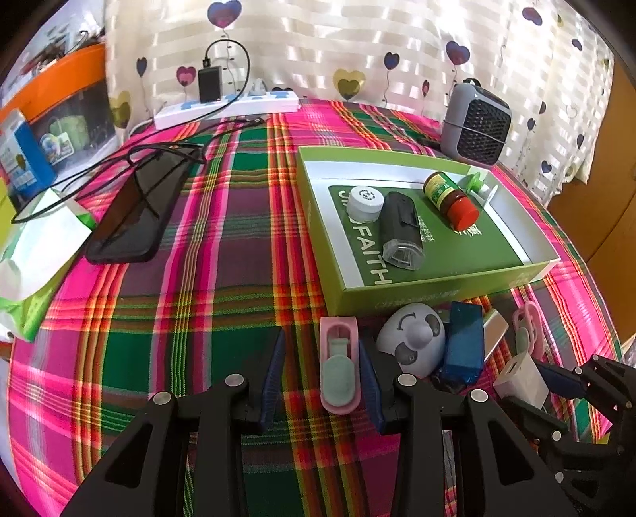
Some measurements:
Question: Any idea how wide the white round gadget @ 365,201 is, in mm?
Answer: Close to 26 millimeters.

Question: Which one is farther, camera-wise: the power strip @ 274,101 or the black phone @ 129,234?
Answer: The power strip, it's more distant.

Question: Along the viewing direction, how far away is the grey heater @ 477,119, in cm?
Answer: Somewhere near 24.2 centimeters.

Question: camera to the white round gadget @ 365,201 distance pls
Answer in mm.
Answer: Looks like 173 millimeters.

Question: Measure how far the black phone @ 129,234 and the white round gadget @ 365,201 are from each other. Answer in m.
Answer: I get 0.185 meters.

